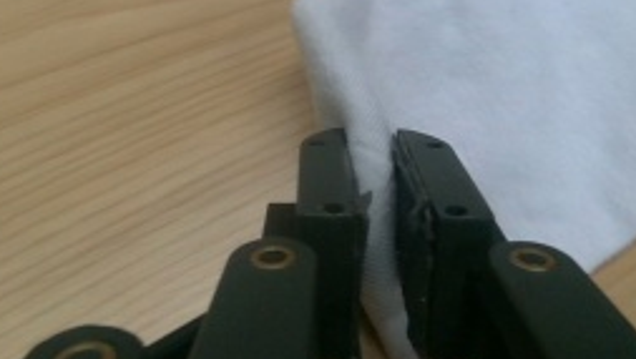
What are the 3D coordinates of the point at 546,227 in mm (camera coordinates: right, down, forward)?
(44, 9, 104)

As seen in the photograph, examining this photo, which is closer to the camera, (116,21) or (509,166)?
(509,166)

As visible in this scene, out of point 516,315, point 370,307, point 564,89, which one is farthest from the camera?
point 564,89

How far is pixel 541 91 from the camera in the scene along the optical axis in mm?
114

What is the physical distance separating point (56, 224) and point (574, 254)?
0.104m

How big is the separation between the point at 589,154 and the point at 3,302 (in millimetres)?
120

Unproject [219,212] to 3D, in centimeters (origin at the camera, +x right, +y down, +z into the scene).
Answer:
(-2.0, 0.7, 11.5)

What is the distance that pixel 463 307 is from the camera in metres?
0.078

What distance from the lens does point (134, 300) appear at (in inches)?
4.22

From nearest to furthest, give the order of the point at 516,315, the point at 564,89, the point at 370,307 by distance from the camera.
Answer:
the point at 516,315 < the point at 370,307 < the point at 564,89

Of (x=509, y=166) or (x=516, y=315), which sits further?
(x=509, y=166)

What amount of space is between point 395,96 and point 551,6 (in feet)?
0.147

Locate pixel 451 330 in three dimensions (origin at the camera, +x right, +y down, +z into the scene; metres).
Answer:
(0.019, 0.022, 0.079)

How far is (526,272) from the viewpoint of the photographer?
0.069m

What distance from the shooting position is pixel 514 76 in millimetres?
115

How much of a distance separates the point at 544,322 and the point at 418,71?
6.6 centimetres

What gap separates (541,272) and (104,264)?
0.082m

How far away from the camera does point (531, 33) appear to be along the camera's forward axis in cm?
11.9

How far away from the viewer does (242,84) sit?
12.7 cm

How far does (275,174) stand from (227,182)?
10mm

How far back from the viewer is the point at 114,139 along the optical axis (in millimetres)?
121

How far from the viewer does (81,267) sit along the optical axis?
0.110 metres

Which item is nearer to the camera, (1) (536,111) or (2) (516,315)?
(2) (516,315)
